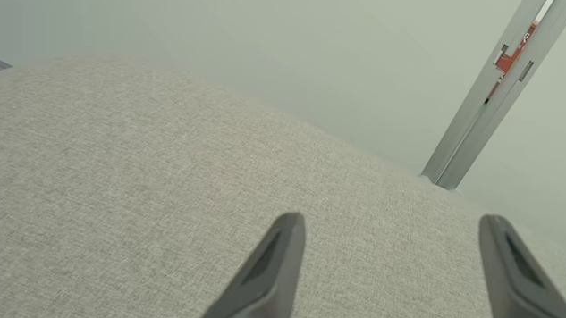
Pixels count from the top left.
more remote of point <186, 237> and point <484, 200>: point <484, 200>
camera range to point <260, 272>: 3 inches
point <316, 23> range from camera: 29 inches
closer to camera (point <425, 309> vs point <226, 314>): point <226, 314>
